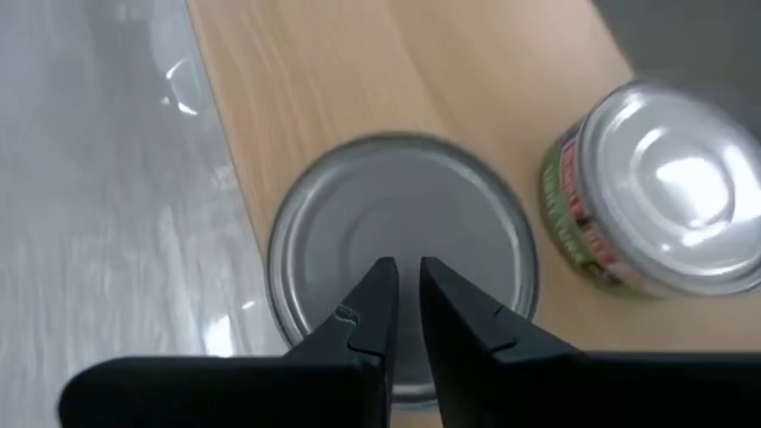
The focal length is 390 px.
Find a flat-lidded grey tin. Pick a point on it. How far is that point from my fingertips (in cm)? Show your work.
Where the fingertips would meet: pixel (418, 281), depth: about 10.9 cm
Flat-lidded grey tin: pixel (651, 170), depth: about 13.3 cm
Ahead = object depth - fingertip depth = 13.3 - 10.9 = 2.4 cm
Right of the fingertips: about 8.3 cm
Down from the fingertips: about -3.4 cm
Distance = sqrt(ahead^2 + right^2 + down^2) = sqrt(2.4^2 + 8.3^2 + (-3.4)^2) = 9.3 cm
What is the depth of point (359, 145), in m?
0.130
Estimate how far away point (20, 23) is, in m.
0.315
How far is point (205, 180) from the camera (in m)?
0.301
